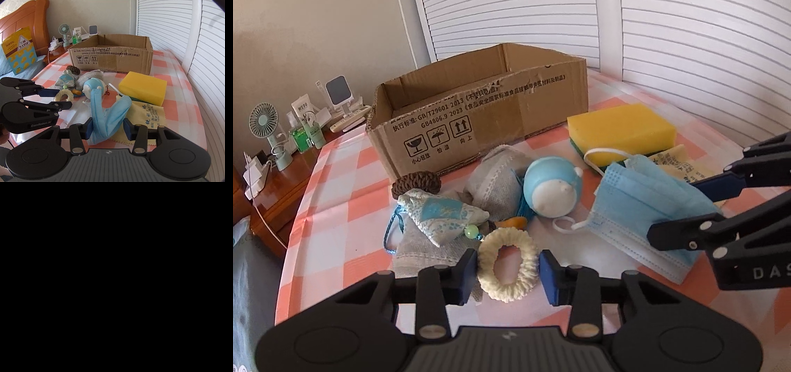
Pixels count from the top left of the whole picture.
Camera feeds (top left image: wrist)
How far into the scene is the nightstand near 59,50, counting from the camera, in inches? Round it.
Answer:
The nightstand near 59,50 sits about 28 in away.
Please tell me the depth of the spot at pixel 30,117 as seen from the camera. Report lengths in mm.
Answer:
Roughly 101 mm.
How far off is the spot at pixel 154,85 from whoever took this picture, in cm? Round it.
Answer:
Looks like 21 cm.
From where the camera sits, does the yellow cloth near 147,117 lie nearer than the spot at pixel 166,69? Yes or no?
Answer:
yes
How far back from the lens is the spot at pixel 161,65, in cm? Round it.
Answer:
34 cm, roughly.
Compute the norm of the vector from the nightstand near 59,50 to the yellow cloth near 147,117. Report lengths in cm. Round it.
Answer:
82 cm
